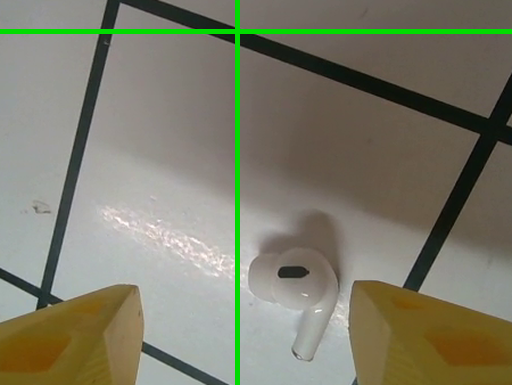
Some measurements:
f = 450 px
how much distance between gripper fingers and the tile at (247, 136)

4.3 centimetres.

